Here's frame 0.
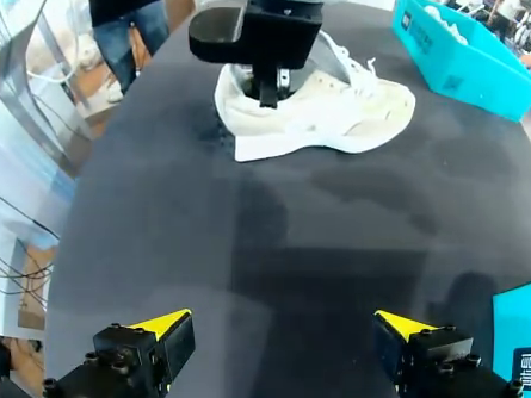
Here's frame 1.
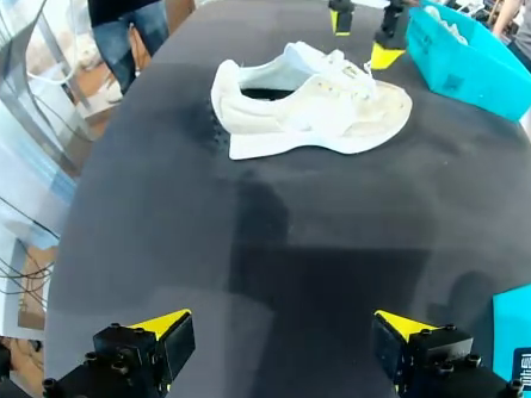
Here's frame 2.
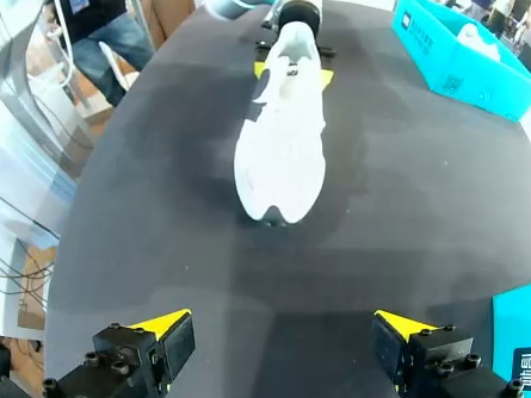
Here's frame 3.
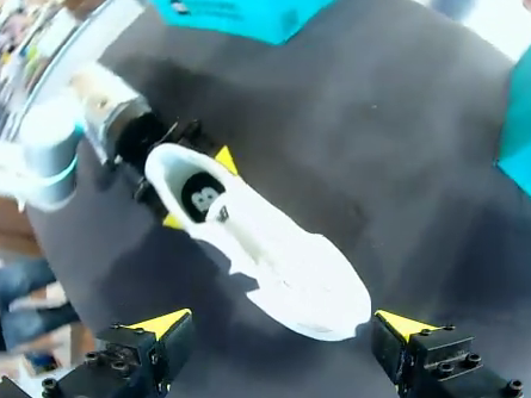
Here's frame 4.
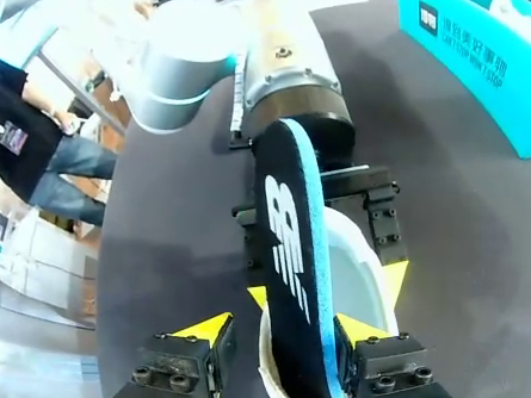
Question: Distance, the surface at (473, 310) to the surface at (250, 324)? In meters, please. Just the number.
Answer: 0.216

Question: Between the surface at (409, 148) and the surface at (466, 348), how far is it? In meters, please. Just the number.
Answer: 0.221

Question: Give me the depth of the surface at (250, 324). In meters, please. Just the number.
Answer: 0.222

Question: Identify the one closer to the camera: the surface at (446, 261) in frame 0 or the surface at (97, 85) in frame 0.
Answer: surface at (446, 261) in frame 0

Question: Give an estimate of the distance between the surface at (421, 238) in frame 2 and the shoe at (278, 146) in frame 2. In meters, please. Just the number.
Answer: 0.208

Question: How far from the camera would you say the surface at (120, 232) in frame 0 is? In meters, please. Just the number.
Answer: 0.297

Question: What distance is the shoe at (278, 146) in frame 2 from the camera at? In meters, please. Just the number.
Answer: 0.255

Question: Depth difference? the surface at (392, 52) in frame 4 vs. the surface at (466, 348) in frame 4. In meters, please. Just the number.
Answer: 0.207

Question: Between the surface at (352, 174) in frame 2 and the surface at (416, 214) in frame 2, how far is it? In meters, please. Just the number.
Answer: 0.100

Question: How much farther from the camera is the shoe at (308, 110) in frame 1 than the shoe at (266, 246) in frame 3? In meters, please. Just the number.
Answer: 0.045

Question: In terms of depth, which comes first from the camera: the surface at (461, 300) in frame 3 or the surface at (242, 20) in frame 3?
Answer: surface at (461, 300) in frame 3

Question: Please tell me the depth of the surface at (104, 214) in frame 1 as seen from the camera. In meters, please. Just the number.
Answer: 0.313

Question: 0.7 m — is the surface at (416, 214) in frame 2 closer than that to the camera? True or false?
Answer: True.

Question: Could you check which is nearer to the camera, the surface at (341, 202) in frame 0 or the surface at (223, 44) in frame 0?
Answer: surface at (223, 44) in frame 0

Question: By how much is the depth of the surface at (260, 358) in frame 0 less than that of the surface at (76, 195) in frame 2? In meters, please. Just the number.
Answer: 0.116

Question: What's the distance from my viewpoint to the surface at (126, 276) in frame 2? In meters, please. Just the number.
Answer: 0.268

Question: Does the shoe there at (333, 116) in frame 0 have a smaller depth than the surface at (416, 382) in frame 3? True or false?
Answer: False.

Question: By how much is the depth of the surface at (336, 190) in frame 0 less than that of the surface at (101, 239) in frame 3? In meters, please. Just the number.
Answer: 0.084

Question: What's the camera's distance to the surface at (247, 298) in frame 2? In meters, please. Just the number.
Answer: 0.251

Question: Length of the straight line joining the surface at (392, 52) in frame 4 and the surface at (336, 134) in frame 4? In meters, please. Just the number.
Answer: 0.338

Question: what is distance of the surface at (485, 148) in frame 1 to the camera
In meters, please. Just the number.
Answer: 0.337

